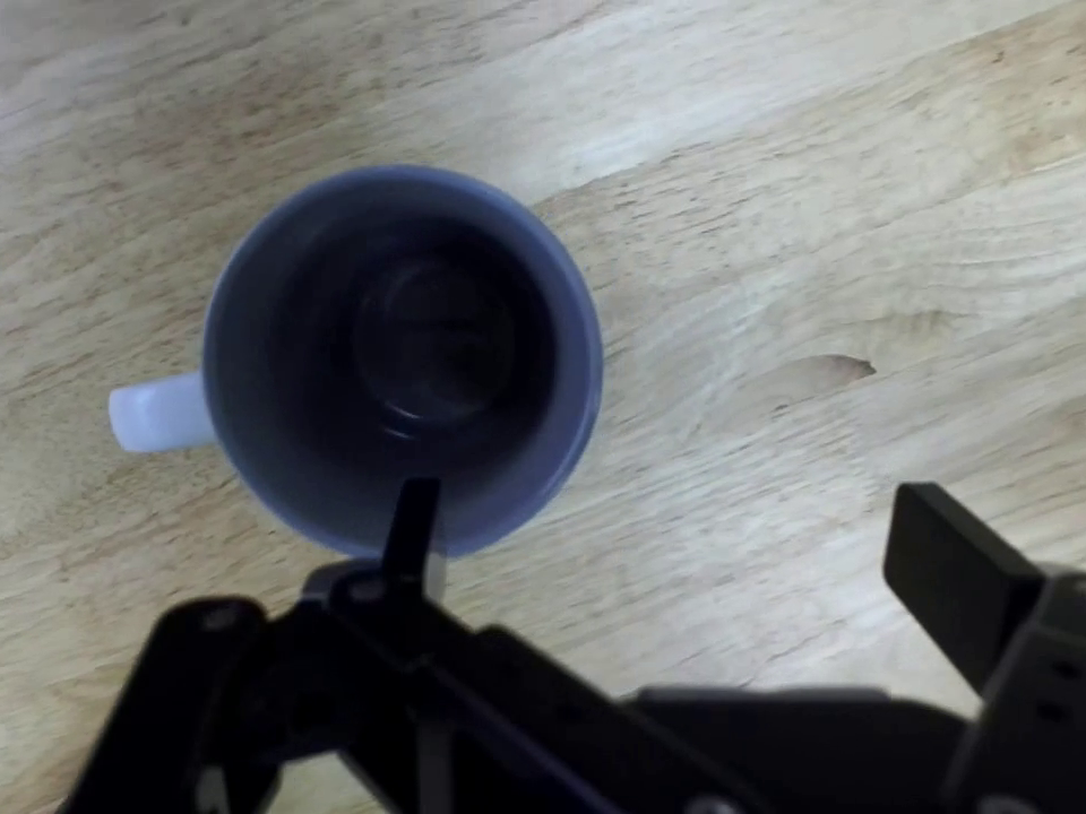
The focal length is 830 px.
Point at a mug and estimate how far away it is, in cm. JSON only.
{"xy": [403, 357], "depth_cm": 29.2}
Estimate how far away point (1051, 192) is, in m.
0.30
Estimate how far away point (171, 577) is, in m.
0.31
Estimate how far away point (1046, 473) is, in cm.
31.9
